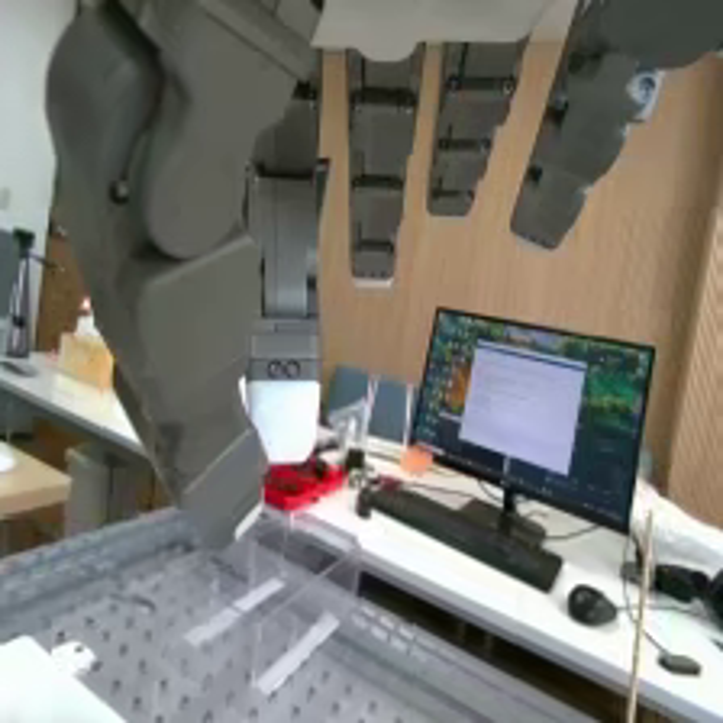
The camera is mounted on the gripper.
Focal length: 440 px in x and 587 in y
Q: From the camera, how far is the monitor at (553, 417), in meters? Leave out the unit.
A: 1.057
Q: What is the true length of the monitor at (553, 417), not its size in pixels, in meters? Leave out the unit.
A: 0.522
